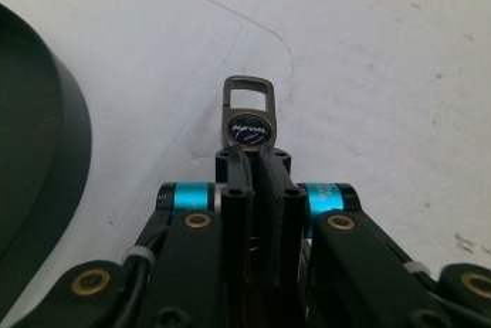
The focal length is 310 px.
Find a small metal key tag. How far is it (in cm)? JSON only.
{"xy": [249, 118], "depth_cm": 11.8}
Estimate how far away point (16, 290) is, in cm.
12.4
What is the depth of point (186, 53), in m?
0.16
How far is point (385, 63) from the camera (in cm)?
16.1
